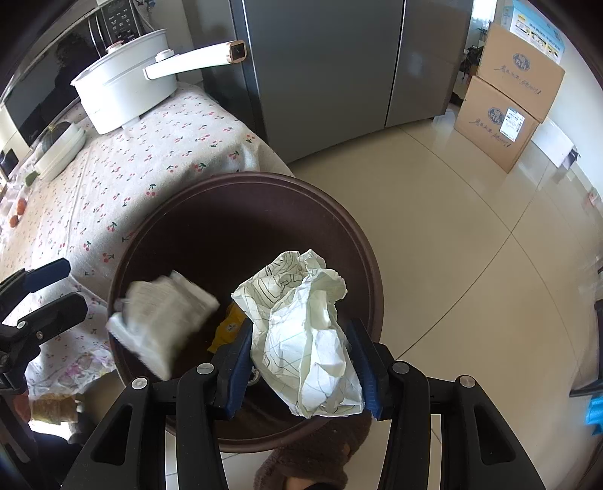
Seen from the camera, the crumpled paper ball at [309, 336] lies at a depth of 9cm.
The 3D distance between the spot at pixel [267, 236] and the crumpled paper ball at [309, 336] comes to 22cm.
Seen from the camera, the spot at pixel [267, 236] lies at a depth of 29cm.
